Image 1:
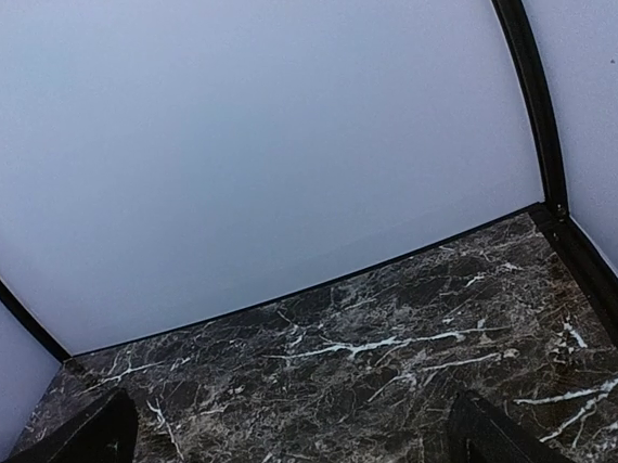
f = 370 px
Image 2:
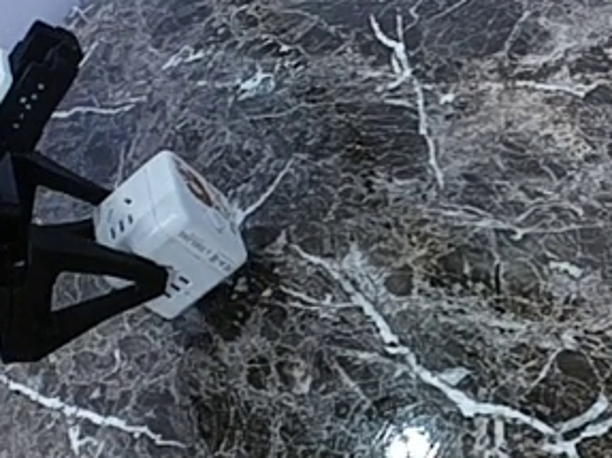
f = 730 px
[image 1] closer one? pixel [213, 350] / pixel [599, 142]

Pixel [599, 142].

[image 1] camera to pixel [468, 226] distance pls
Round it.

54 cm.

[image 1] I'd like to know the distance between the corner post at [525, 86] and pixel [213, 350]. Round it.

61 cm.

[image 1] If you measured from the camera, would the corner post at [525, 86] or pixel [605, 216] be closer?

Pixel [605, 216].

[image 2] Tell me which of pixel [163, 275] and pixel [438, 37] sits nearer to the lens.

Pixel [163, 275].

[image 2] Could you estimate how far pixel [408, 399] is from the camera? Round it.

31 cm.

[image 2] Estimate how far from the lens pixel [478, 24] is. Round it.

42 cm.

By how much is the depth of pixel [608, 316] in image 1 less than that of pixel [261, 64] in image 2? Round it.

22 cm.

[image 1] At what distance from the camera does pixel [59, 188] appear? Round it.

57 cm.

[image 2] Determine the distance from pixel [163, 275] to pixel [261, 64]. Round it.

22 cm.

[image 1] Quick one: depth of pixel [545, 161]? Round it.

45 cm.

